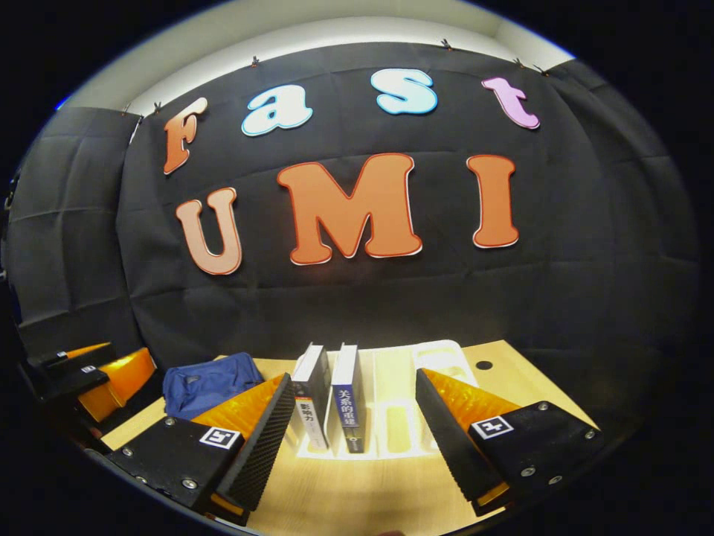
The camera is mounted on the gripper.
From where this photo was taken, how far away is the point at (278, 266)? Round it.
Answer: Around 65 centimetres.
Which is further into the scene, the point at (184, 152) or the point at (530, 351)?
Answer: That would be the point at (530, 351).
What's the camera's distance to the point at (323, 340)? Round it.
Answer: Somewhere near 73 centimetres.
How far is the point at (433, 158) from where the picture was taken? Round it.
Answer: Close to 53 centimetres.
depth of the point at (395, 402)
Round it.
Answer: 49 centimetres from the camera.
Say how far the point at (530, 351) is from the point at (353, 416). Round it.
Answer: I'd say 76 centimetres.
What is the Euclidean distance between the point at (433, 158) and the point at (184, 152)? Round it.
Answer: Close to 74 centimetres.
Tell me if the point at (353, 416) is beyond 60 centimetres from the camera.
Answer: no
